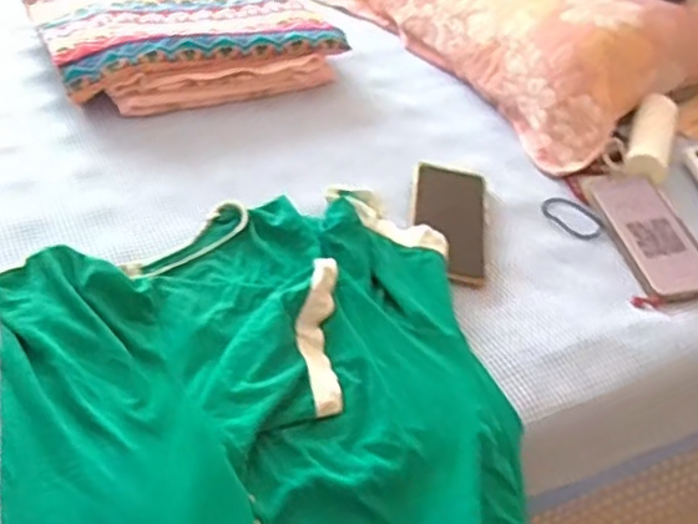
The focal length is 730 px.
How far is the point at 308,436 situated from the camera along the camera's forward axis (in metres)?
0.535

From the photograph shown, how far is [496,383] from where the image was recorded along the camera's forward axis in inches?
24.21

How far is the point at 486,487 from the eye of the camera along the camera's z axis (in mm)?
562

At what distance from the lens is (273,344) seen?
0.567m

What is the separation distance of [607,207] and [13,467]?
627mm

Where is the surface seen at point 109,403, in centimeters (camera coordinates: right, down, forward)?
(-17.9, 10.5, 51.9)

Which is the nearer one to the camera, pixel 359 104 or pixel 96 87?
pixel 96 87

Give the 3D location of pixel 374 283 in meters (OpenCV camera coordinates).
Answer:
(0.021, 0.021, 0.663)

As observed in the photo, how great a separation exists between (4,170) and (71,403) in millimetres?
335

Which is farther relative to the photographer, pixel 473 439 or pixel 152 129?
pixel 152 129

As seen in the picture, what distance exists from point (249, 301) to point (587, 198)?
1.302 feet

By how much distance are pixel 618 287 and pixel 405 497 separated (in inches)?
13.08

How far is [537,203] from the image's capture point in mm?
809

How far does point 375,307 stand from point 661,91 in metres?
0.532

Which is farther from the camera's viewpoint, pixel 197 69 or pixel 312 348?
pixel 197 69

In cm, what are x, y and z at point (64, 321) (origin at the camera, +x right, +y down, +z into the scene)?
(-22.9, 4.7, 55.9)

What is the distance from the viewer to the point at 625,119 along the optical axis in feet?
3.053

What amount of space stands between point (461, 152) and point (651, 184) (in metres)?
0.202

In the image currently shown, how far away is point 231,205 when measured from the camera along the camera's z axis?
0.709m

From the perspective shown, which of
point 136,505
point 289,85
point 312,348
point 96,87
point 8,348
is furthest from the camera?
point 289,85

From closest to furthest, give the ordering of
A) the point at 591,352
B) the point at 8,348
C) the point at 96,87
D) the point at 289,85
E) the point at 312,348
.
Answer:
the point at 8,348, the point at 312,348, the point at 591,352, the point at 96,87, the point at 289,85

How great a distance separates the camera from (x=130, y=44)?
0.799 metres

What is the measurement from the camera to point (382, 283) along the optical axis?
664mm
